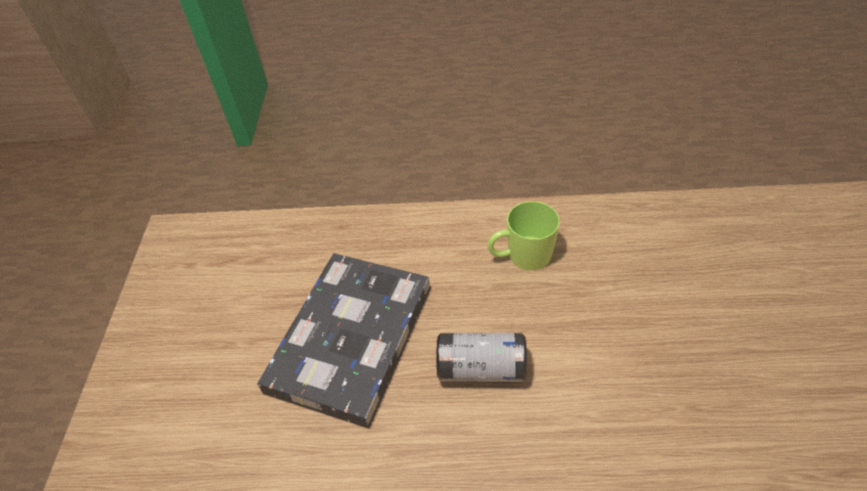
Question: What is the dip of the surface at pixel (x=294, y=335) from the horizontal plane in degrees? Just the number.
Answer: 0

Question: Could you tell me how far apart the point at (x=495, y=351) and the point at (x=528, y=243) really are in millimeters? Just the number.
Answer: 190

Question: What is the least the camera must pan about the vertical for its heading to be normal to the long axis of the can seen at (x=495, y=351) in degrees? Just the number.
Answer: 3

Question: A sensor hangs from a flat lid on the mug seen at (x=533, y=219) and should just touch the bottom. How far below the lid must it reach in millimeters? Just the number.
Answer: 78

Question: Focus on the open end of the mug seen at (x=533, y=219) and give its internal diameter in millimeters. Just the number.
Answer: 77

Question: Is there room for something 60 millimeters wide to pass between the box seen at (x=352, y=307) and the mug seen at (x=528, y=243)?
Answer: yes

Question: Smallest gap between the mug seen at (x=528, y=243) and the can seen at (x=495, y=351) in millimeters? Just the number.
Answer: 142

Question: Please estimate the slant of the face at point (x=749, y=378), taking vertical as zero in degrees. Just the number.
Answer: 90

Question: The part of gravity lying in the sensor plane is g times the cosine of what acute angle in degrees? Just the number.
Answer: 50

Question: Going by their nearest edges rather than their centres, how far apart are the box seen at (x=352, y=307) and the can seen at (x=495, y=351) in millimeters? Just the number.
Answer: 51

